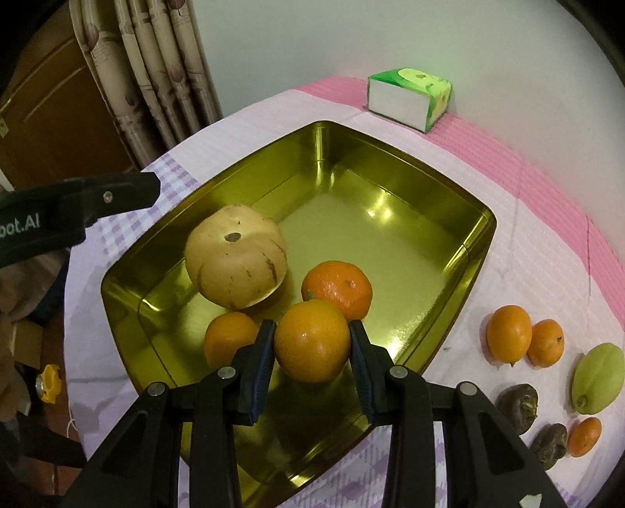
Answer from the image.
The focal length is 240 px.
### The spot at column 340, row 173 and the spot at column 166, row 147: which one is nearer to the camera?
Closer: the spot at column 340, row 173

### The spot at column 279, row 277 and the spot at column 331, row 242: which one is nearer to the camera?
Closer: the spot at column 279, row 277

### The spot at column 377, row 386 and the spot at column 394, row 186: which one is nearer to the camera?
Closer: the spot at column 377, row 386

